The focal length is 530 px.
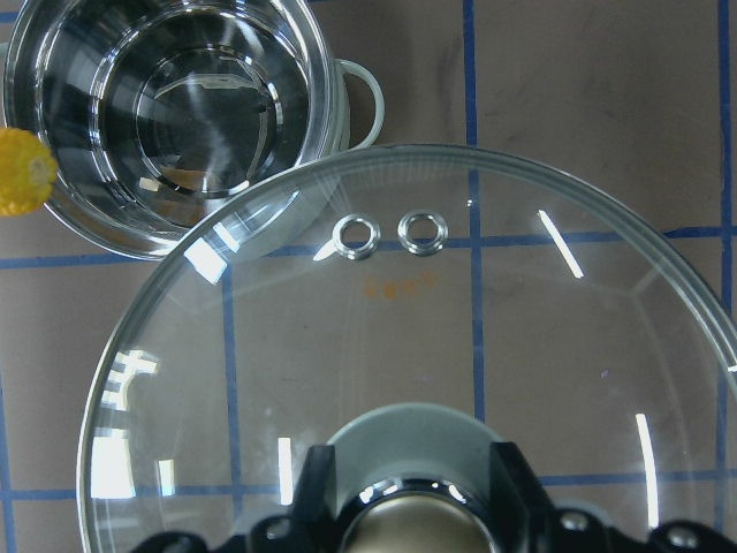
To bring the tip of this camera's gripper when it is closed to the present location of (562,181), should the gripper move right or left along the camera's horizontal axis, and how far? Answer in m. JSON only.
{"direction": "right", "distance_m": 0.059}

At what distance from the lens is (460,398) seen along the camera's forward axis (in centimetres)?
50.6

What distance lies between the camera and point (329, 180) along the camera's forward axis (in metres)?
0.200

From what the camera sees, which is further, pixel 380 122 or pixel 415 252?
pixel 380 122

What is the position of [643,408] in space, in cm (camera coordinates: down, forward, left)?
(13.0, 50.8, -25.6)

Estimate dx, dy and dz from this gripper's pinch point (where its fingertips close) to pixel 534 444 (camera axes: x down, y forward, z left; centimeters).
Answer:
(10.5, 35.2, -14.2)

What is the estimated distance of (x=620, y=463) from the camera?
506 mm

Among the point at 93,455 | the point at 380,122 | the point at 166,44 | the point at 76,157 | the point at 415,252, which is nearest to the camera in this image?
the point at 93,455

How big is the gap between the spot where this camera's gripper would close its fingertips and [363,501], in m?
0.026

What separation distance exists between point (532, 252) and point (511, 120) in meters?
0.126

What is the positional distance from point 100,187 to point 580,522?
0.425 meters

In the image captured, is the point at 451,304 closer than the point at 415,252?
No

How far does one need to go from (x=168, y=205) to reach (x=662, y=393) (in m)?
0.483

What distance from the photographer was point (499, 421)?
1.672 ft

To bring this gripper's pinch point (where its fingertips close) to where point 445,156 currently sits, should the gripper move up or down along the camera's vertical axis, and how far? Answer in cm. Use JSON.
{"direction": "up", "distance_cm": 10.3}

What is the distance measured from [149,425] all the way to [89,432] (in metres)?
0.022

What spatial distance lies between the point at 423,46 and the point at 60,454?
54.0 cm

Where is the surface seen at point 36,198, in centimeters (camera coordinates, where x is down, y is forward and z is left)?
(-5.1, 36.5, 23.4)

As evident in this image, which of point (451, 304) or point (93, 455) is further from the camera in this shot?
point (451, 304)

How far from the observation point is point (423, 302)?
501mm

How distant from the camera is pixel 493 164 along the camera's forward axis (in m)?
0.200

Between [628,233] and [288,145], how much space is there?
1.056ft

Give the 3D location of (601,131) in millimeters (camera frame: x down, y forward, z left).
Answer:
(-132, 497, -211)

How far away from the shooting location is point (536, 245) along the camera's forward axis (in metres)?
0.494

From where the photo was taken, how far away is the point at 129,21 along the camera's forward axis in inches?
16.88

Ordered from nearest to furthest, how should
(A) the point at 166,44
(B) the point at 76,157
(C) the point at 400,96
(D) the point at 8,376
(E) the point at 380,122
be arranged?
(E) the point at 380,122, (B) the point at 76,157, (A) the point at 166,44, (C) the point at 400,96, (D) the point at 8,376

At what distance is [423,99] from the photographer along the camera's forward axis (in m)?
0.500
